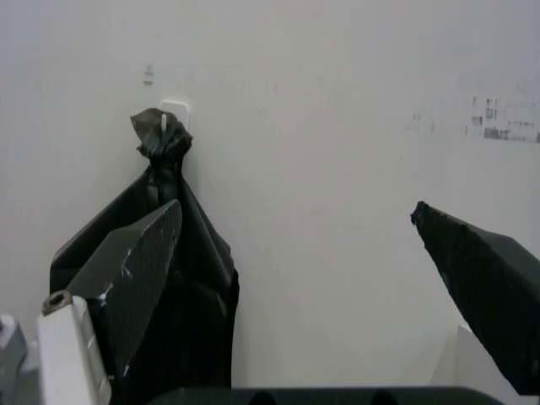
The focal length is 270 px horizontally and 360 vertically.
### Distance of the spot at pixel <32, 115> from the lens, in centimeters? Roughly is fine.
47 centimeters.

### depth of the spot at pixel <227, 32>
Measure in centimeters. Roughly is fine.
46 centimeters.

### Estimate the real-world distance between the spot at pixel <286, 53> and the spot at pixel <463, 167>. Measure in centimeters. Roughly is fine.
32 centimeters.

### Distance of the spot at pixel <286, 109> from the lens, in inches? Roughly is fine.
18 inches.

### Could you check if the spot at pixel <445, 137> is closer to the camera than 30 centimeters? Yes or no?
No.

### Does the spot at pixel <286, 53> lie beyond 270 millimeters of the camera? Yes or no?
Yes.

